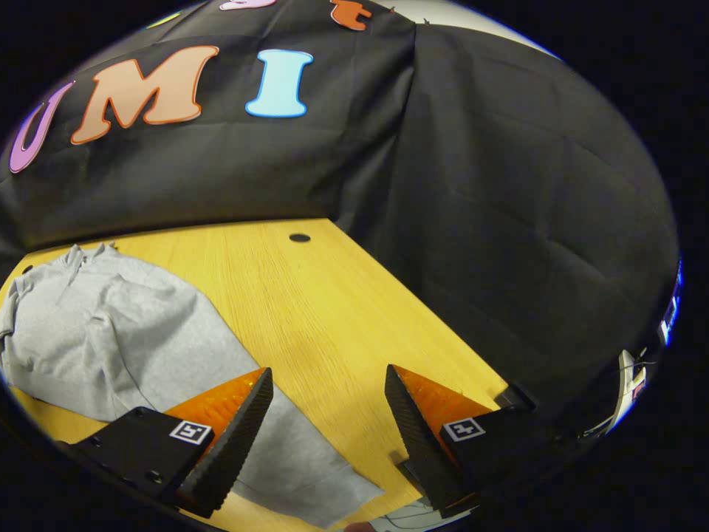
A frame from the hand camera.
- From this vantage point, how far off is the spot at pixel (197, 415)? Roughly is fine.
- Its depth is about 65 millimetres.
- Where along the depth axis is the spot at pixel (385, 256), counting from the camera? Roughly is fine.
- It's 891 millimetres away.
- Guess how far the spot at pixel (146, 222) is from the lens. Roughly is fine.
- Roughly 450 millimetres from the viewpoint.
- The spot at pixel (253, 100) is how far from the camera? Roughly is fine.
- Looks like 447 millimetres.
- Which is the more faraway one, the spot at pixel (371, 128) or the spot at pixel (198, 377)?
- It would be the spot at pixel (371, 128).
